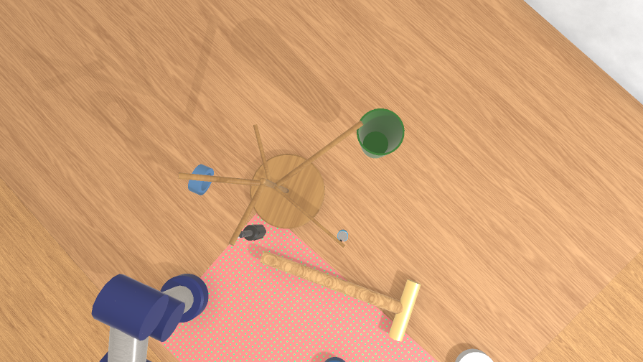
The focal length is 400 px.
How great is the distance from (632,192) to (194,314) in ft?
2.82

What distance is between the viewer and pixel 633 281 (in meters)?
1.35

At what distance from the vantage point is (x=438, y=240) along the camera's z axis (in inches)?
30.70

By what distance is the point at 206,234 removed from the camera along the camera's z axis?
31.86 inches

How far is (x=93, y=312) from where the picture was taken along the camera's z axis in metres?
0.54

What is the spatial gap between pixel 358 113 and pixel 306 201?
20.6 cm

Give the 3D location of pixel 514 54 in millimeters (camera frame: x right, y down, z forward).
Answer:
(382, -251, 801)

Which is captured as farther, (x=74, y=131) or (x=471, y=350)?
(x=74, y=131)

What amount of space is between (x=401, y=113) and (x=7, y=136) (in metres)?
0.82

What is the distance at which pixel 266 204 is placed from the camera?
2.599ft

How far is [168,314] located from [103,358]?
10.1cm

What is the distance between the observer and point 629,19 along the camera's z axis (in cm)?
66.2

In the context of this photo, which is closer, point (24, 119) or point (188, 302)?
point (188, 302)

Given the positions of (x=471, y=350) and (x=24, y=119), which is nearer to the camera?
(x=471, y=350)

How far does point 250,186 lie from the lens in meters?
0.80

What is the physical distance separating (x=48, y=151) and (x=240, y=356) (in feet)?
1.90

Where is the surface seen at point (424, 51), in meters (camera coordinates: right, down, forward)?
(0.207, -0.260, 0.813)

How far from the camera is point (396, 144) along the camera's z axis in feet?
2.06

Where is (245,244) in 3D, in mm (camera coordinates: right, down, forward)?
(-150, 126, 802)

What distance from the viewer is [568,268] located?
76.1cm

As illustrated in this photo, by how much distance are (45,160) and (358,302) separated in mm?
706
